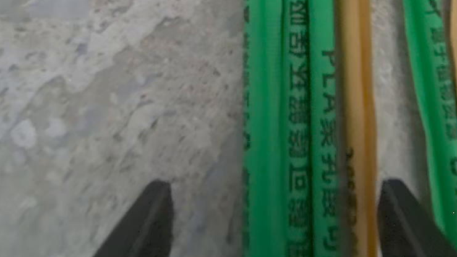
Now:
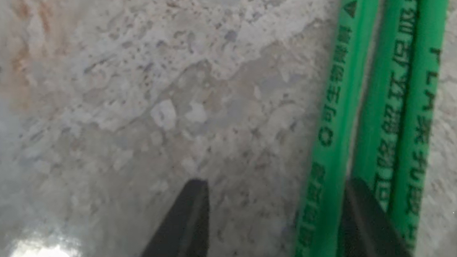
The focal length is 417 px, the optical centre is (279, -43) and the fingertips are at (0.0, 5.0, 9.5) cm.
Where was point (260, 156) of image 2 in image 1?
[124, 159]
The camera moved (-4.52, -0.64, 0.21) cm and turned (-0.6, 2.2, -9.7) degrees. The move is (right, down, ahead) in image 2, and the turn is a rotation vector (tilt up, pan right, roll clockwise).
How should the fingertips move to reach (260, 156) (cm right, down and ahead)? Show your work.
In image 1: (124, 159)
Lens distortion: small
Without the rotation = (124, 159) rotated by (0.6, -2.2, 9.7) degrees = (74, 126)
Disparity in x = 74 - 260 = -186 px
Pixels from centre = 74 - 279 = -205 px
Depth = (focal length * move right - pixels from centre * move ahead) / disparity = (417 * (-4.52) - (-205) * 0.21) / (-186) = (-1884.84 - (-43.05)) / (-186) = -1841.79 / (-186) = 9.9 cm
Right of the camera ≈ -0.5 cm
Down from the camera ≈ 4.4 cm
Offset = (right, down, depth) - fingertips = (-0.5, 4.4, 9.9) - (0.0, 5.0, 9.5) = (-0.5, -0.6, 0.4) cm
Is that point where the fingertips would close? maybe
